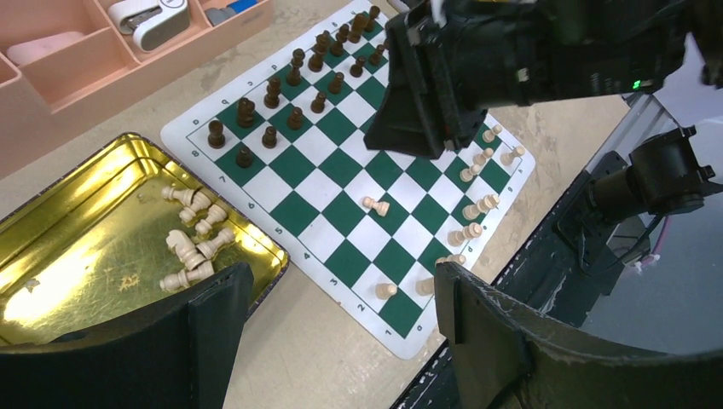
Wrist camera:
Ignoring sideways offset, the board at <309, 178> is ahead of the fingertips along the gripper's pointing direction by 0.20 m.
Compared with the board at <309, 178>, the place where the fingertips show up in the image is lower.
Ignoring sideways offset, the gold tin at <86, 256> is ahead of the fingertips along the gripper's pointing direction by 0.09 m.
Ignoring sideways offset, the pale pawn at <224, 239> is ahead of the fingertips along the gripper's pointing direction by 0.12 m.
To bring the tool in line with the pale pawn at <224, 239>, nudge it left.
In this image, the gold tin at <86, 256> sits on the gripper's left.
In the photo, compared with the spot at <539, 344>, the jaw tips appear higher.
